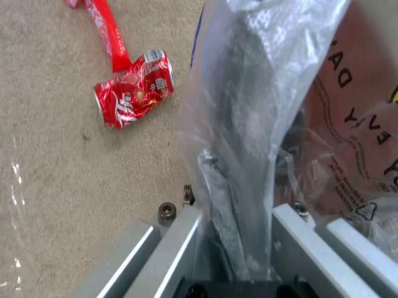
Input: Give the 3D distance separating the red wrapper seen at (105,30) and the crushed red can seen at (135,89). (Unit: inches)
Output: 3.5 inches
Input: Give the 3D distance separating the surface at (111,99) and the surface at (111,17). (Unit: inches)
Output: 4.4 inches
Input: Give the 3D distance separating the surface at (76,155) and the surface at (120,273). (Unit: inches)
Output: 12.3 inches
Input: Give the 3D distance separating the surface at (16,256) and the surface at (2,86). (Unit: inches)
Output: 7.5 inches
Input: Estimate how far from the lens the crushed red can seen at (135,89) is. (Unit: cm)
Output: 33.6 centimetres
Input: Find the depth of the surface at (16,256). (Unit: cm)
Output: 29.5 centimetres
